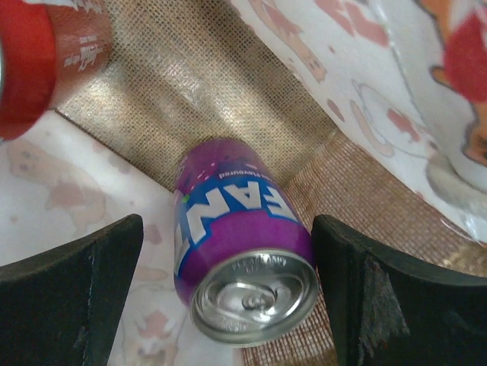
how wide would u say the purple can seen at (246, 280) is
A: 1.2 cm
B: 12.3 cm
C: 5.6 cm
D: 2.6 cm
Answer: C
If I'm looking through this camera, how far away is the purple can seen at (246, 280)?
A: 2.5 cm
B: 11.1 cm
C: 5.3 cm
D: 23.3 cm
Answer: B
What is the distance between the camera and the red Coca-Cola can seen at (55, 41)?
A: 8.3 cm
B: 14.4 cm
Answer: A
